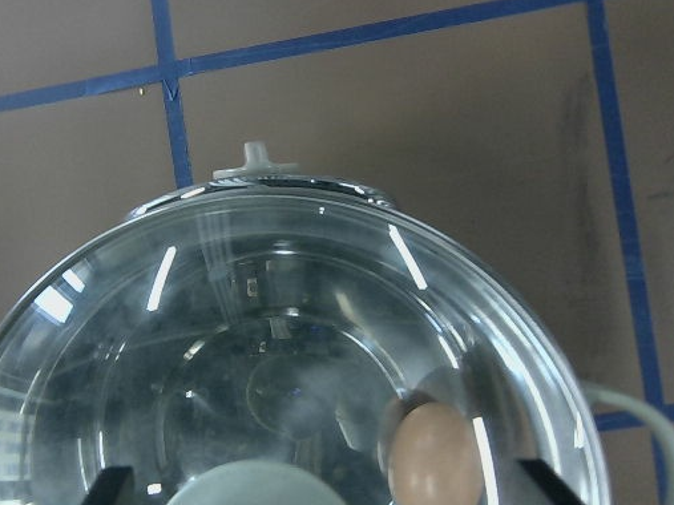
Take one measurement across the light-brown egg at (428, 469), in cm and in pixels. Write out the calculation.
Physical span ≈ 4.2 cm
Edges: (389, 477), (479, 459)
Apparent span = √((479 - 389)² + (477 - 459)²) = 92 px
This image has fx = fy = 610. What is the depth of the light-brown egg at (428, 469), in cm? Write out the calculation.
Distance = focal length × physical span / apparent span = 610 × 4.2 / 92 = 27.8 cm
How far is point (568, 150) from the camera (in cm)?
34.2
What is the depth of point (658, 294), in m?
0.34
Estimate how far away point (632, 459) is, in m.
0.34
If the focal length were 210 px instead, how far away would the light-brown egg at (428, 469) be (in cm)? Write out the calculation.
Distance = focal length × physical span / apparent span = 210 × 4.2 / 92 = 9.6 cm
